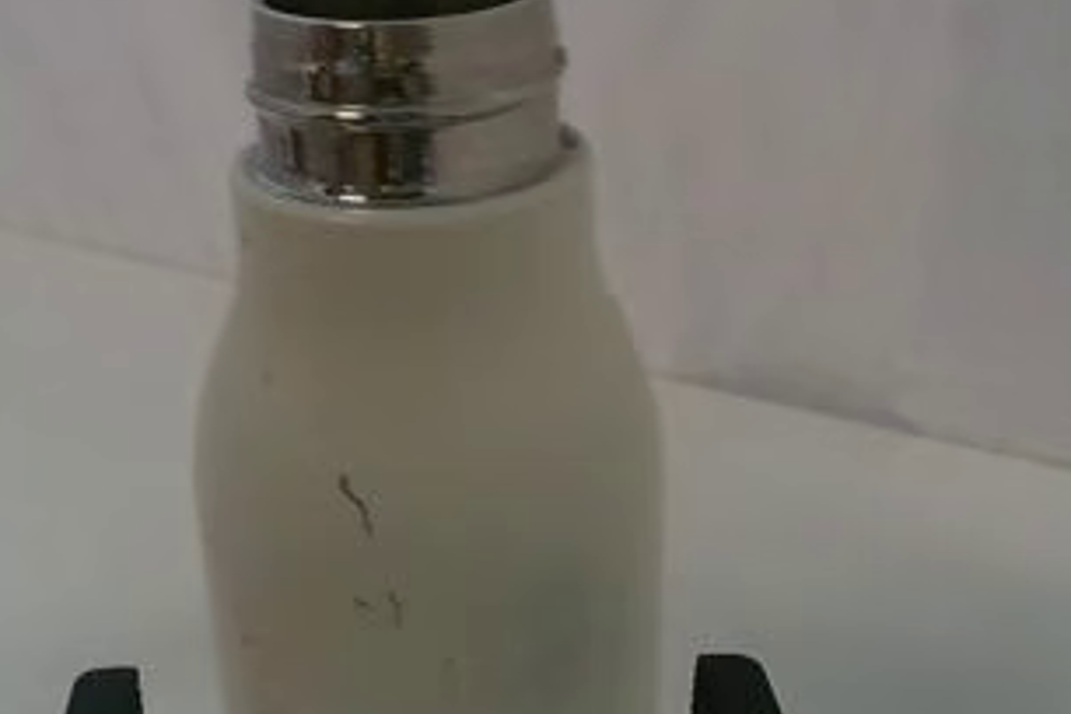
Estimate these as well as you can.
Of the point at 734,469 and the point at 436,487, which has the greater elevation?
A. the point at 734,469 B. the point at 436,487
B
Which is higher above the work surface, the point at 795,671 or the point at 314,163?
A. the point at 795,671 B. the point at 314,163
B
